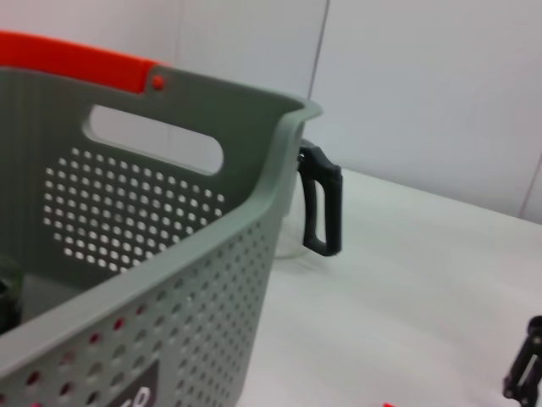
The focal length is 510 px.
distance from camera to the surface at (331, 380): 369 millimeters.
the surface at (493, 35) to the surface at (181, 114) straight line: 608 millimeters.
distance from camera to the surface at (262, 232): 261 millimeters.
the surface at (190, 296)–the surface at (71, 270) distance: 243 millimeters.
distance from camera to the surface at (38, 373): 131 millimeters.
